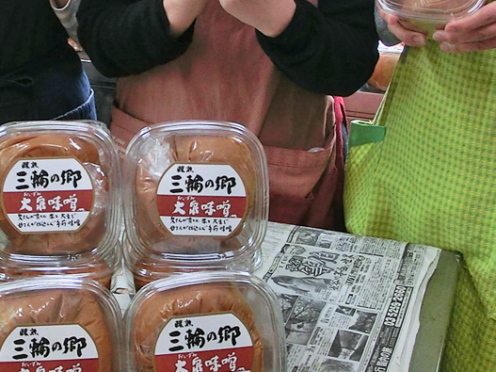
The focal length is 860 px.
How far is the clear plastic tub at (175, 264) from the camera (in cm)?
100.5
